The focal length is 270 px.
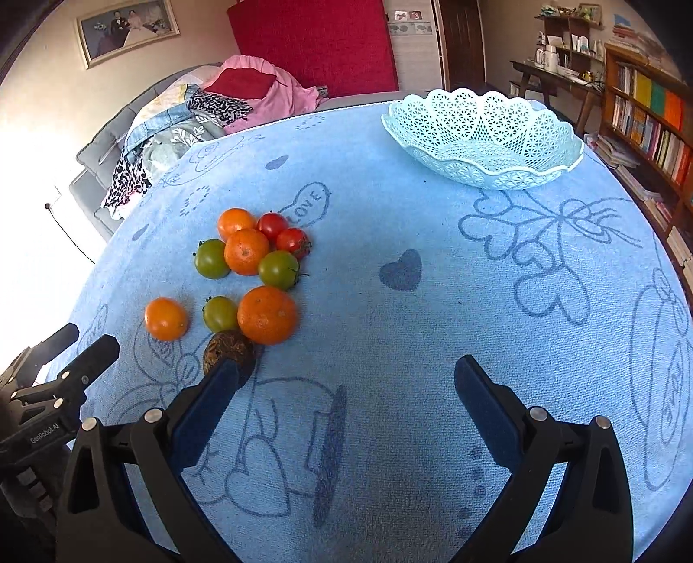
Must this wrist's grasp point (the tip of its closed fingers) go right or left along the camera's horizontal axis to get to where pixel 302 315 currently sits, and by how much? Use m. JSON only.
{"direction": "left", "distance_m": 0.030}

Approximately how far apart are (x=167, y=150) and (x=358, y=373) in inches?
45.16

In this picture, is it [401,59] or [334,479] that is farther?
[401,59]

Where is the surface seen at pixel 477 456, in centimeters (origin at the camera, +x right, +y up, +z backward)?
(7.1, -9.1, -10.7)

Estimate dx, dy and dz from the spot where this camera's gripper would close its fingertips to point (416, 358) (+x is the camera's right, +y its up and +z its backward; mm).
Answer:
(42, -8, -21)

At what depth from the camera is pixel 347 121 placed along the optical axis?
0.40m

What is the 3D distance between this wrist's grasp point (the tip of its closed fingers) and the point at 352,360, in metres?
0.03

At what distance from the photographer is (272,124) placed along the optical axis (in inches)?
19.28

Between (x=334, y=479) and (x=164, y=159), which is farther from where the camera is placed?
(x=164, y=159)

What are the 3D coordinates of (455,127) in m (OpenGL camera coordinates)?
(0.148, 0.206, -0.285)

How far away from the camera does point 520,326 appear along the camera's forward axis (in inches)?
5.52

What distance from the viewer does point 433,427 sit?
0.12 metres

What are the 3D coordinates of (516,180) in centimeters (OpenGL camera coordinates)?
(13.3, 8.0, -16.3)

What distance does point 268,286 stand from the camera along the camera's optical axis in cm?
17.3

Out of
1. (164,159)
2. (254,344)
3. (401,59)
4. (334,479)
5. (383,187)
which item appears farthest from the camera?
(401,59)

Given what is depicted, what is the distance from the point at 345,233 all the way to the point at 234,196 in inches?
6.78

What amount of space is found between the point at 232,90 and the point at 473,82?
4357mm

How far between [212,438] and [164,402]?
0.06 metres

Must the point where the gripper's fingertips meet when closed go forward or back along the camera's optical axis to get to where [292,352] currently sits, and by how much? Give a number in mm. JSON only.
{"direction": "forward", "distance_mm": 40}

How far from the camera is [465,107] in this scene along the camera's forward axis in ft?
0.90

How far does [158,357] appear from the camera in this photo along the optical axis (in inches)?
7.31

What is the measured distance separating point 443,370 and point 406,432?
0.04 meters

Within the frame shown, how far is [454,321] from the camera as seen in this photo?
0.516 feet

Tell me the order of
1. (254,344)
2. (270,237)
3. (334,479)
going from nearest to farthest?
1. (334,479)
2. (254,344)
3. (270,237)

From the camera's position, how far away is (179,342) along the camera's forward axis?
19.2cm

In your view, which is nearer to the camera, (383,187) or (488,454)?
(488,454)

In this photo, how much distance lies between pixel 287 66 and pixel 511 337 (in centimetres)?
341.5
